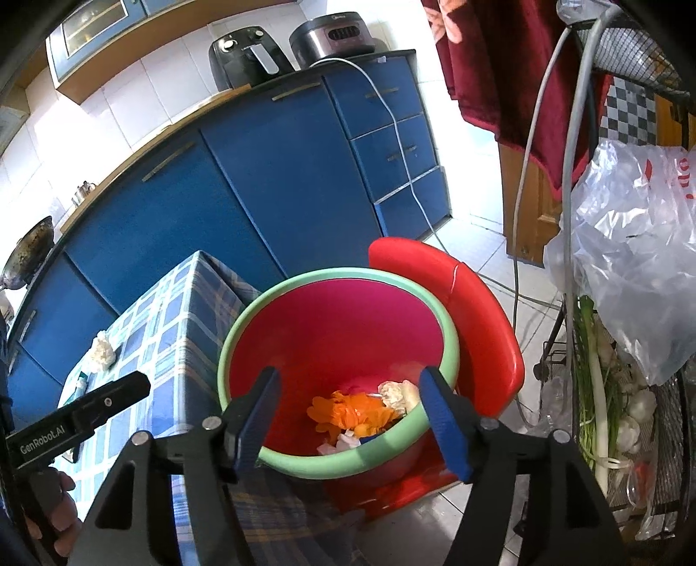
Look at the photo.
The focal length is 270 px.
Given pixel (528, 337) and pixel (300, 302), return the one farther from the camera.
pixel (528, 337)

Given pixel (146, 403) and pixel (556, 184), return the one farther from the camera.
pixel (556, 184)

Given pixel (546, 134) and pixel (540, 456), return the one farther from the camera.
pixel (546, 134)

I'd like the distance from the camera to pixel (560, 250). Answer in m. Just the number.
0.231

